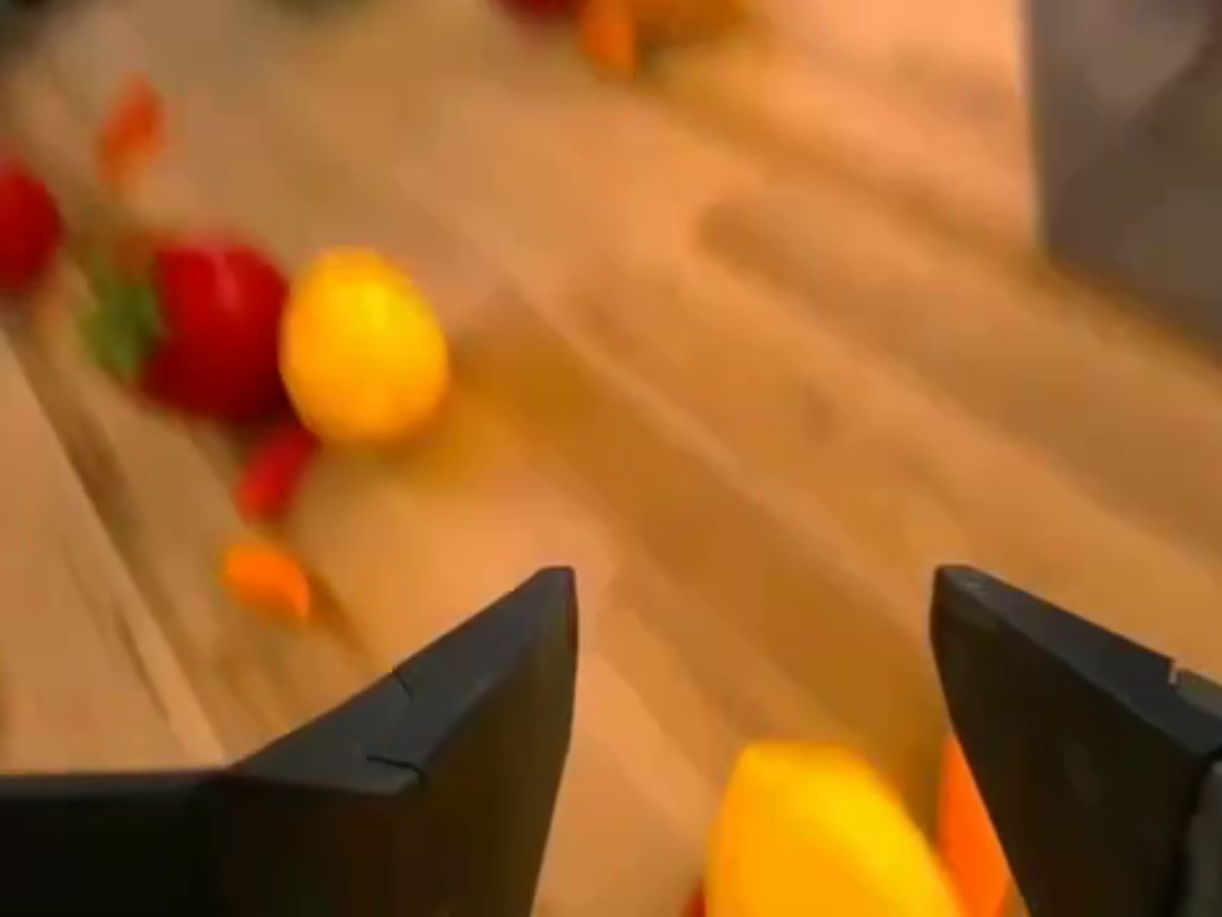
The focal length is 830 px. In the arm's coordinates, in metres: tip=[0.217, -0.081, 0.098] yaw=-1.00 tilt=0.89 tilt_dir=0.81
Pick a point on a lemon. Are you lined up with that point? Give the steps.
Lemon: at (810, 829)
Spot straight below the gripper: (862, 741)
Offset right in the image ≈ -0.007 m
Offset up in the image ≈ -0.023 m
Image right, in the arm's axes = (cos(yaw), sin(yaw)) = (cos(-1.00), sin(-1.00)) = (0.540, -0.841)
Image up, in the arm's axes = (-sin(yaw), cos(yaw)) = (0.841, 0.540)
Move = offset right · image right + offset up · image up = -0.007 · (0.540, -0.841) + (-0.023) · (0.841, 0.540) = (-0.023, -0.007) m
Goal = tip + move = (0.217, -0.081) + (-0.023, -0.007) = (0.194, -0.088) m
Length of the move = √((-0.023)² + (-0.007)²) = 0.024 m
Lined up (within 0.02 m)? 0.024 ≥ 0.02, so no
